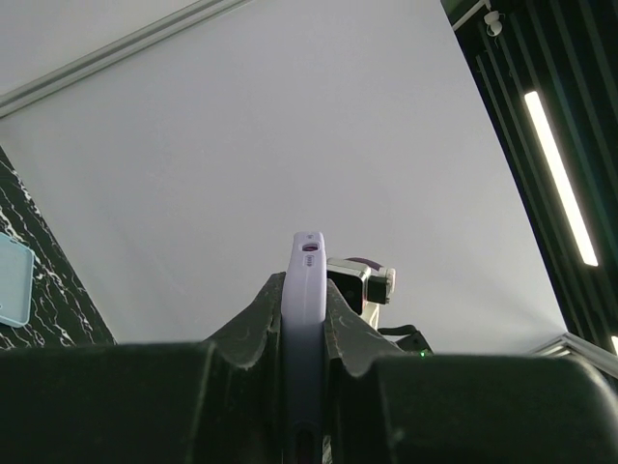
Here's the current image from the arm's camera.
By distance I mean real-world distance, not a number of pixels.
Q1. need distance the spot at pixel (296, 230) to the spot at pixel (345, 293)
A1. 0.526 meters.

Q2. need distance the spot at pixel (288, 324) to the spot at pixel (353, 24)
A2. 0.839 meters.

Q3. need distance the spot at pixel (587, 97) to the spot at pixel (508, 208)
A3. 1.521 meters.

Q4. Camera-to-spot at pixel (508, 208) range?
A4. 0.860 meters.

Q5. How far does the camera sit from the spot at pixel (288, 324)?
A5. 0.102 meters.

